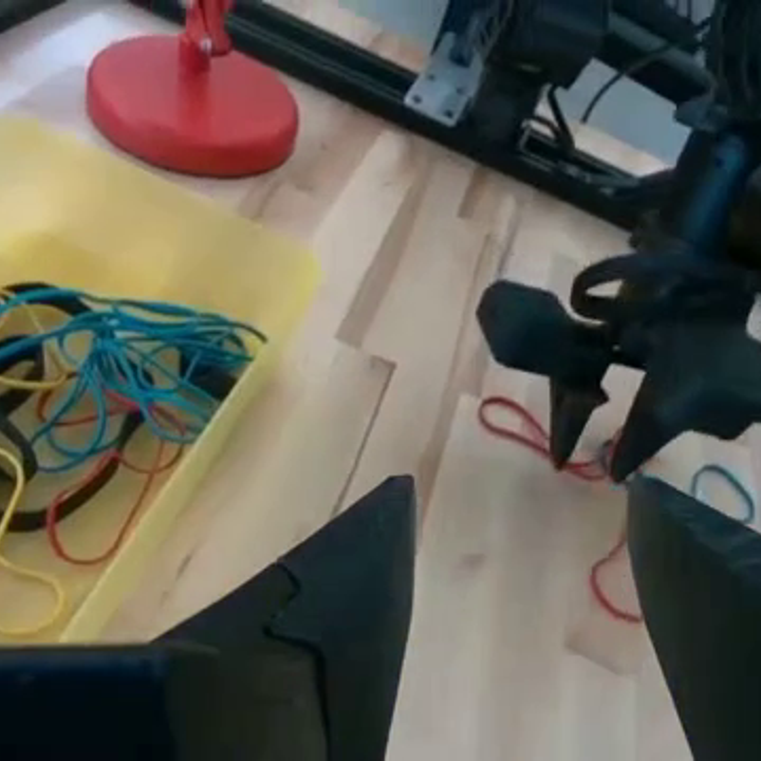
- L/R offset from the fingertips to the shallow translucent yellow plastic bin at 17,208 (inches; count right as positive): -10.4
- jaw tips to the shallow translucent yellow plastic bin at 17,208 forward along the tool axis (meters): 0.300
